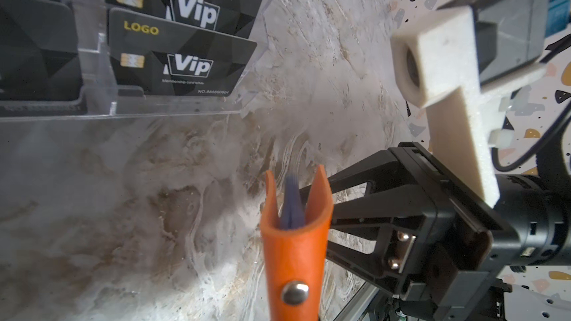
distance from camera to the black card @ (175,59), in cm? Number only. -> 14
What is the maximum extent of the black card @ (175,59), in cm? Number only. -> 8
